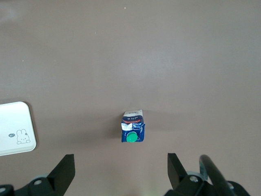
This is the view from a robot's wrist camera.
The along-axis distance from the fingertips to the milk seen at [132, 132] works out to 0.329 metres.
Compared with the fingertips, the milk seen at [132, 132] sits off to the side by 0.018 metres right.
